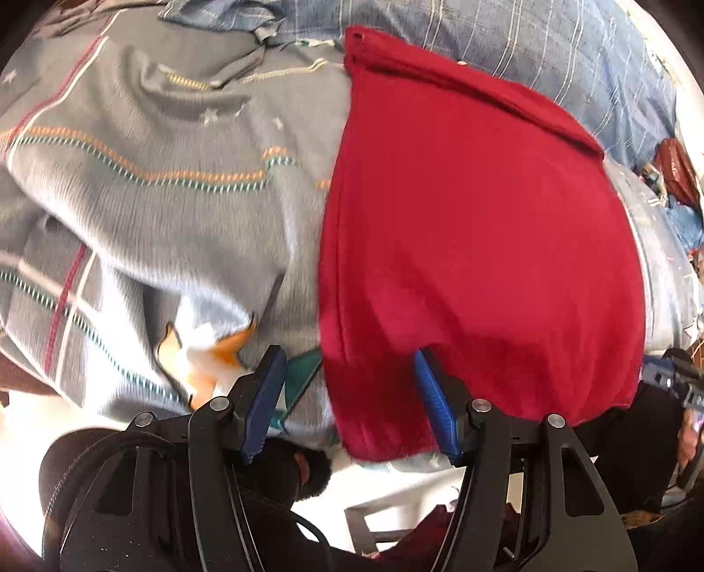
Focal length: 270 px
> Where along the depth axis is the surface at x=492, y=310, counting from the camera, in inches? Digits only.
5.5
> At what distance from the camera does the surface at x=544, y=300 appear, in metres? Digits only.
0.146
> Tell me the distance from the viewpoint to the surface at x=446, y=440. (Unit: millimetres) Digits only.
71
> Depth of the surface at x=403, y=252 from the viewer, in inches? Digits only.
5.7
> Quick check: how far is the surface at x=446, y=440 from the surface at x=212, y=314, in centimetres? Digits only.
10.1
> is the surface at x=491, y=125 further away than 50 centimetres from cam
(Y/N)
N
